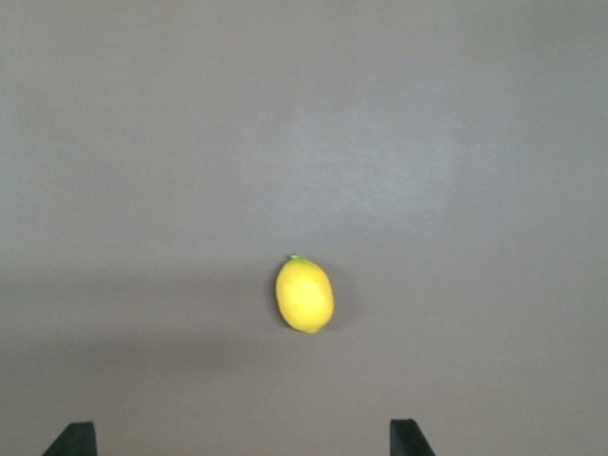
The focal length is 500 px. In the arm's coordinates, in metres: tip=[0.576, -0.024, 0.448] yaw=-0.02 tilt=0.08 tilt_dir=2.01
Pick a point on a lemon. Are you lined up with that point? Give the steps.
Lemon: pixel (302, 285)
Where the gripper would land: (278, 283)
Error right in the image ≈ 0.027 m
Error up in the image ≈ 0.001 m
Image right, in the arm's axes = (cos(yaw), sin(yaw)) = (cos(-0.02), sin(-0.02)) = (1.000, -0.020)
Image up, in the arm's axes = (-sin(yaw), cos(yaw)) = (0.020, 1.000)
Move = error right * image right + error up * image up = 0.027 * (1.000, -0.020) + 0.001 * (0.020, 1.000) = (0.027, 0.000) m
New position = tip + move = (0.576, -0.024) + (0.027, 0.000) = (0.603, -0.024) m
Length of the move = sqrt(0.027^2 + 0.000^2) = 0.027 m
Lined up (within 0.02 m)? 0.027 >= 0.02, so no
